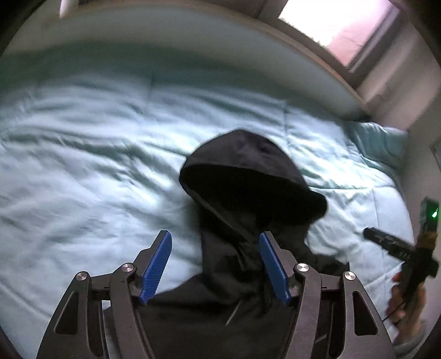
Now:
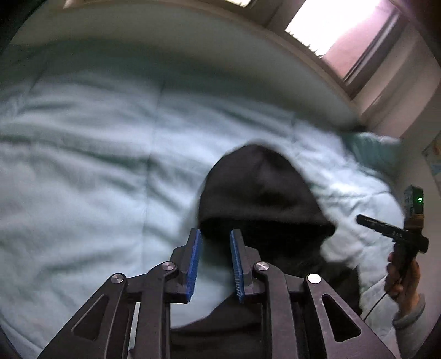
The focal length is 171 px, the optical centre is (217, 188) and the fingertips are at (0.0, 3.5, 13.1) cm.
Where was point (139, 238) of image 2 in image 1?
[123, 216]
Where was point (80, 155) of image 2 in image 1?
[76, 149]
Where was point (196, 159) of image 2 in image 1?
[180, 146]
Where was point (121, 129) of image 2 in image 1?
[113, 125]
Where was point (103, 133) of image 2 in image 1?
[96, 129]
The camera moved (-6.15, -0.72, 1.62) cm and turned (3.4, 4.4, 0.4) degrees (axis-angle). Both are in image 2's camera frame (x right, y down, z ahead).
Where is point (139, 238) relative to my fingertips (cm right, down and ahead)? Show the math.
In image 1: (123, 216)
Lens distortion: too large to triangulate
Depth ≈ 20.0 cm
Right of the camera ≈ -10.1 cm
Down from the camera ≈ 6.6 cm
From the fingertips = (right, down, depth) - fingertips = (-10.1, 6.6, 20.0) - (0.0, 3.5, 13.1) = (-10.1, 3.1, 6.9) cm
Would closing now pinch that exact spot? no
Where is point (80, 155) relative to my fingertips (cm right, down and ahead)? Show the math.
In image 1: (76, 149)
Lens distortion: too large to triangulate
Depth ≈ 19.8 cm
Right of the camera ≈ -21.3 cm
Down from the camera ≈ -5.1 cm
From the fingertips = (right, down, depth) - fingertips = (-21.3, -5.1, 19.8) - (0.0, 3.5, 13.1) = (-21.3, -8.6, 6.7) cm
Would closing now pinch that exact spot? no
